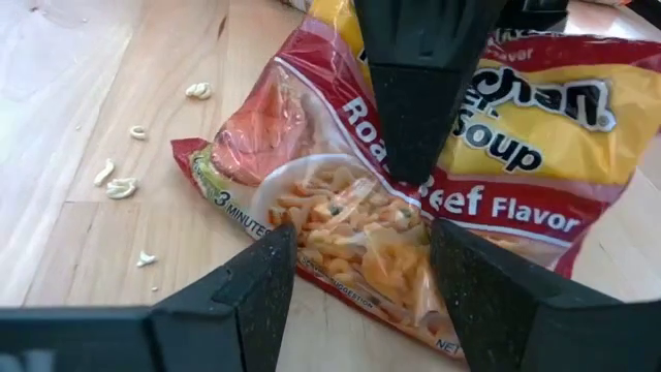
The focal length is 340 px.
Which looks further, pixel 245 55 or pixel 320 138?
pixel 245 55

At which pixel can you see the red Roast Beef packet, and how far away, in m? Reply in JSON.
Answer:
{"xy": [413, 196], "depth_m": 0.101}

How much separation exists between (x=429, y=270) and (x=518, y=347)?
0.035 m

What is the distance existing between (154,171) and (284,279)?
0.211ft

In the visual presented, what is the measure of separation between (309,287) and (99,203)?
0.235ft

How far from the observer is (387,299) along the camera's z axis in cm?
9.8

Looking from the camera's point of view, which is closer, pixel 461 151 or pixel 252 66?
pixel 461 151

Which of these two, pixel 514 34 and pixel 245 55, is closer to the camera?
pixel 514 34

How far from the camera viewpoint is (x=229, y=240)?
10.8cm

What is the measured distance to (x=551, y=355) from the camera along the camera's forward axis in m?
0.057

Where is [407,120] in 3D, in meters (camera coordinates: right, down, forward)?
(0.021, -0.018, 0.093)

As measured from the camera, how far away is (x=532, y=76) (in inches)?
3.65

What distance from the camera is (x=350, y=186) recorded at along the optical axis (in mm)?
102

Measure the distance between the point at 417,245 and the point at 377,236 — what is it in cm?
1.3

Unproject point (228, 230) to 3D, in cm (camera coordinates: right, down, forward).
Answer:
(-3.3, 1.5, 11.0)

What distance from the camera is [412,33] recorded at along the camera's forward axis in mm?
84

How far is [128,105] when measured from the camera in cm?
13.4

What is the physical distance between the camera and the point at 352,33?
10.4 centimetres
